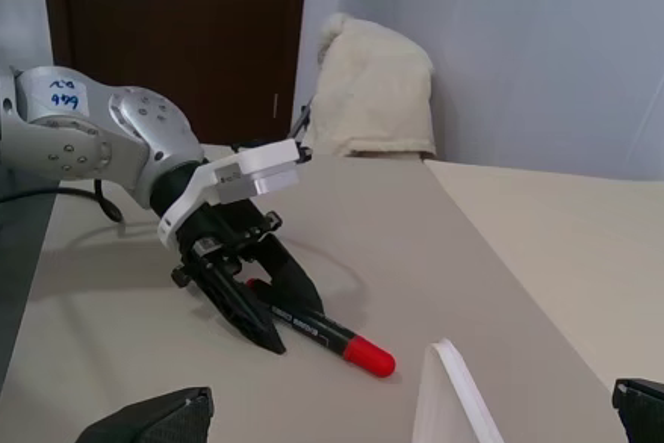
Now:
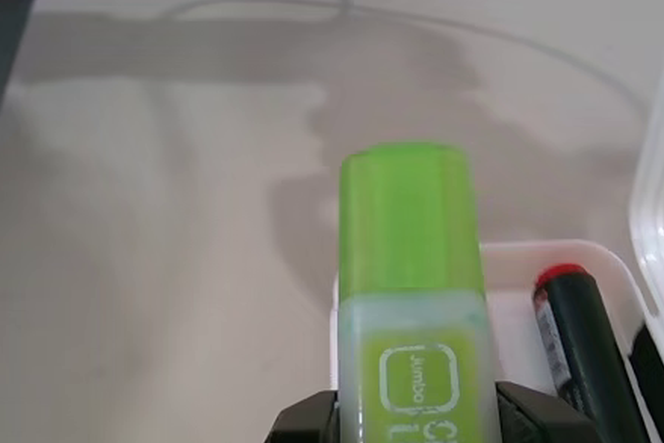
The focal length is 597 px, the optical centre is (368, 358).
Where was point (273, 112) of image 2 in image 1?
[240, 386]
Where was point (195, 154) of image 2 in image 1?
hidden
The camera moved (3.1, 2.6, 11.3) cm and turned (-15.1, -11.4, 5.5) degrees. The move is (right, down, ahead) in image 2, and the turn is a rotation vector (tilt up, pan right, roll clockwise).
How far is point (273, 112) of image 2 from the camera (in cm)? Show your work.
Match in image 1: (240, 386)
Lens distortion: small
Without the rotation = (240, 386) rotated by (15.1, 11.4, -5.5) degrees = (355, 234)
Disparity in y = 234 − 112 = 122 px
Pixels from centre = 234 − 358 = -124 px
Depth = (focal length × move down − pixels from centre × move ahead) ÷ disparity = (597 × 2.6 − (-124) × 11.3) ÷ 122 = (1552.2 − (-1401.2)) ÷ 122 = 2953.4 ÷ 122 = 24.2 cm
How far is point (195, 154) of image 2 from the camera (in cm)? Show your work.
Match in image 1: hidden, so can't triangulate
Depth ≈ 22.8 cm
